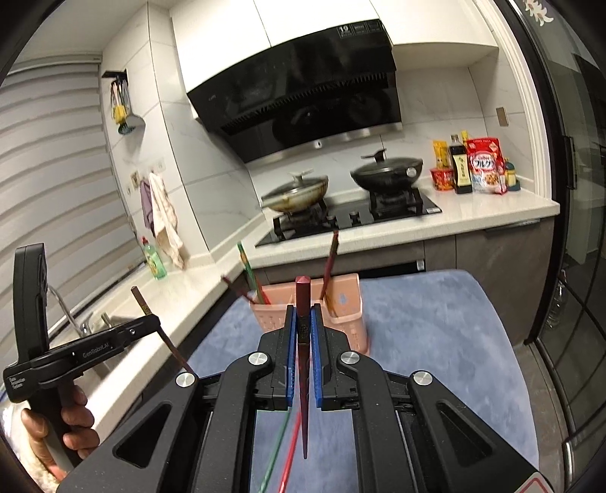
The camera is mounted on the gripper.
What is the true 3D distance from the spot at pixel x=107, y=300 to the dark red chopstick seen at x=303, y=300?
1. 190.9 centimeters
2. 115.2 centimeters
2
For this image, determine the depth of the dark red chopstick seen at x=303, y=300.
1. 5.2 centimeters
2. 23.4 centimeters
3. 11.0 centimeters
3
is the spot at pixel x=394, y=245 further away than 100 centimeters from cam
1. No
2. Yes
1
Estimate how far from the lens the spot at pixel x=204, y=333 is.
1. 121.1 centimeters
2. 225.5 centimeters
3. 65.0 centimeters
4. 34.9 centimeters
3
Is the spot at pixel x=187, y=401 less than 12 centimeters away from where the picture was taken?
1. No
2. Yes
2
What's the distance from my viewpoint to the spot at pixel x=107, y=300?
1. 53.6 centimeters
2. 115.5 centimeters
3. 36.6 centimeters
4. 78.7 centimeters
4
